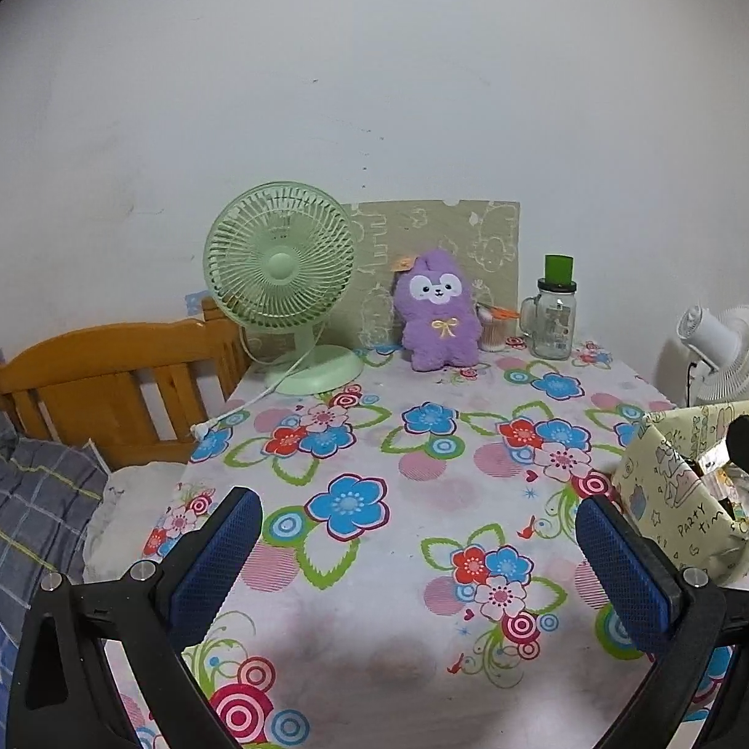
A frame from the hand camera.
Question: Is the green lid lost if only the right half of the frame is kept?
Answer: No

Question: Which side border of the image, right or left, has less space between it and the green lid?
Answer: Right

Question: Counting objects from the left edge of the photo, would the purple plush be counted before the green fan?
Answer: No

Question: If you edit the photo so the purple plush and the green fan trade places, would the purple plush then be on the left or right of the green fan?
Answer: Left

